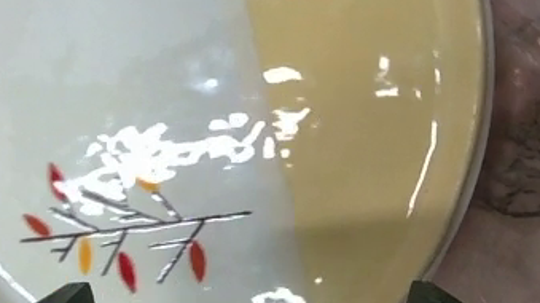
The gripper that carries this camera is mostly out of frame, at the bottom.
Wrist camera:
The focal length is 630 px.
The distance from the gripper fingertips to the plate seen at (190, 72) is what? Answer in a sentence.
The Euclidean distance from the gripper fingertips to the plate seen at (190, 72) is 0.078 metres.

